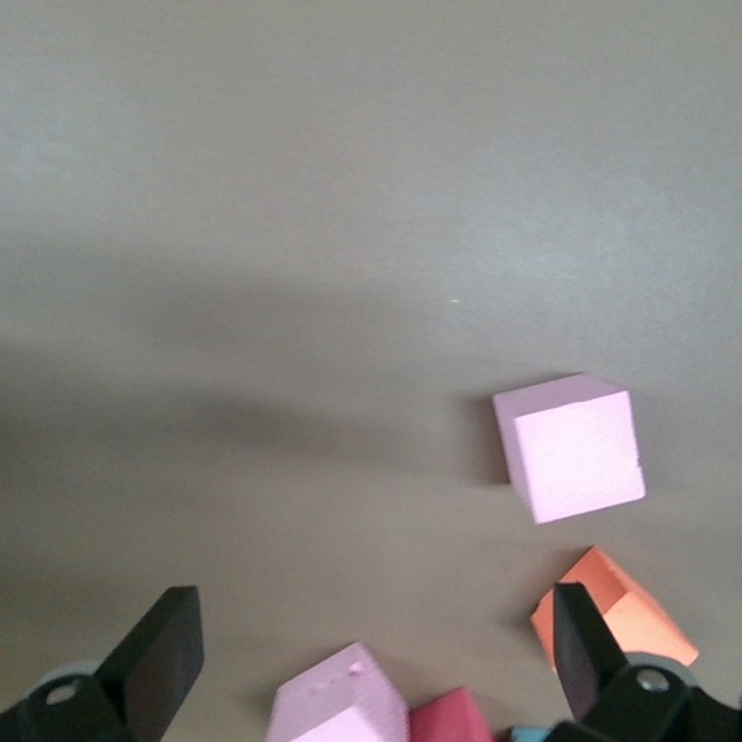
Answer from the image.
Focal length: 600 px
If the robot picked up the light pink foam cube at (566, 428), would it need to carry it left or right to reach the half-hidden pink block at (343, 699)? Left.
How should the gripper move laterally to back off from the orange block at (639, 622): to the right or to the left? Left.
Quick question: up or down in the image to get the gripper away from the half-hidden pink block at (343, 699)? Up.
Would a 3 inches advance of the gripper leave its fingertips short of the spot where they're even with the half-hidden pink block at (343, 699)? Yes.
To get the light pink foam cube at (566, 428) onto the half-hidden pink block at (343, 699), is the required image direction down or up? Down.
